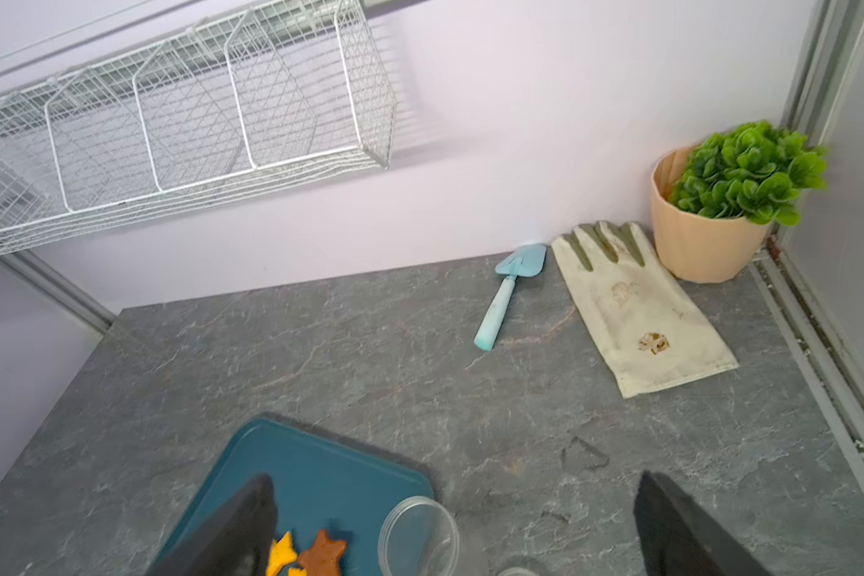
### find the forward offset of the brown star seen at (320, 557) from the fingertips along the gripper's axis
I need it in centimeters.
Around 19.6 cm to go.

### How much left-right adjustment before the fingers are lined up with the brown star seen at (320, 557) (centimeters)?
Roughly 14.0 cm left.

